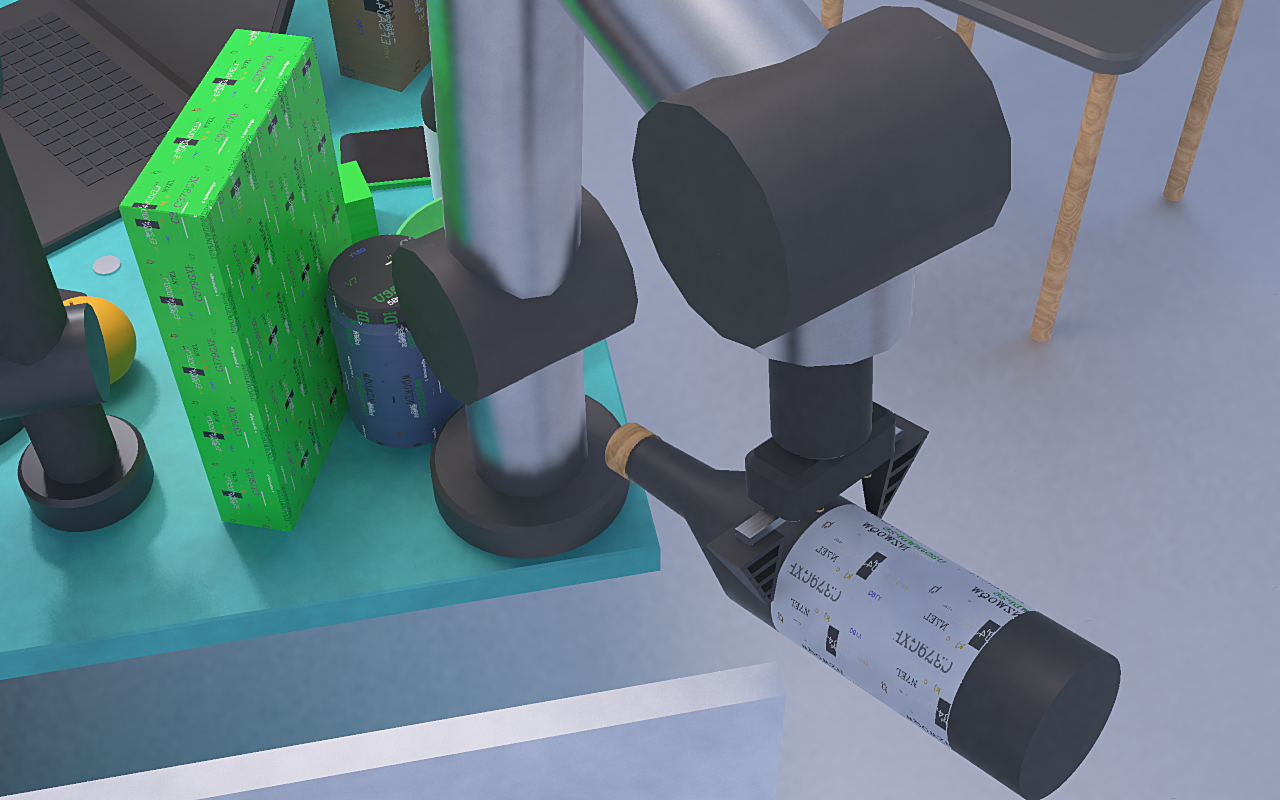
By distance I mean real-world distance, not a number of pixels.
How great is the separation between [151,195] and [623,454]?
0.31m

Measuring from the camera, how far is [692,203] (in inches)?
25.30

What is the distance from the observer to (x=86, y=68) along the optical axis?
4.836ft

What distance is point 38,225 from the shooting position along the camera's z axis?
52.10 inches

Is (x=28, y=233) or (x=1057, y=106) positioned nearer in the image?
(x=28, y=233)

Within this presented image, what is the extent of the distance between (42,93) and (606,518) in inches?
28.77

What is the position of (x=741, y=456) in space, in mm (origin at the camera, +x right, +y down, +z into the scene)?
(128, 71, 1986)

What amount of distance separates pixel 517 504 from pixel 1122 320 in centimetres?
130.9

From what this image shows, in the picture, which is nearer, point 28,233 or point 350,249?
point 28,233

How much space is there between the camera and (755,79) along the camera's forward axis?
621mm

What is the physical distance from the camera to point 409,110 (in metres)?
1.45

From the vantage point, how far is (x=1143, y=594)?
183.6cm

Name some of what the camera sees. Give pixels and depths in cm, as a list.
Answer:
- bottle (904, 624): 72.6 cm
- jar (382, 350): 108.3 cm

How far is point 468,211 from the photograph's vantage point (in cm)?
89.8

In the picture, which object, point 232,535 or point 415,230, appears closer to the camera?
point 232,535

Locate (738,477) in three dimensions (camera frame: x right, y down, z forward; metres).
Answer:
(0.052, 0.041, 0.822)

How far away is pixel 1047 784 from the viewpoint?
717 mm

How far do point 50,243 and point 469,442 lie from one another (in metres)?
0.44
